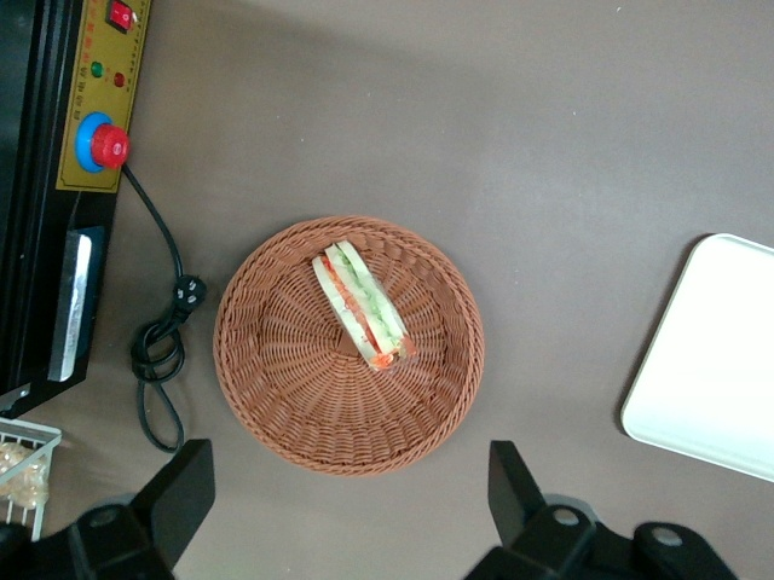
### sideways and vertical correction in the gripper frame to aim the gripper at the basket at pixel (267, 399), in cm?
13.1 centimeters to the left, 13.4 centimeters down

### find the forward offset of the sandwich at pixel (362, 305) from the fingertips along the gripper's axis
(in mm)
299 millimeters

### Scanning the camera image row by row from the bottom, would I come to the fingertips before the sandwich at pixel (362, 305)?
yes

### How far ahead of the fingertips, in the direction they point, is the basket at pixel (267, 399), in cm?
37.6 centimeters

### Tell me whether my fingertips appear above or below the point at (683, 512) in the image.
above

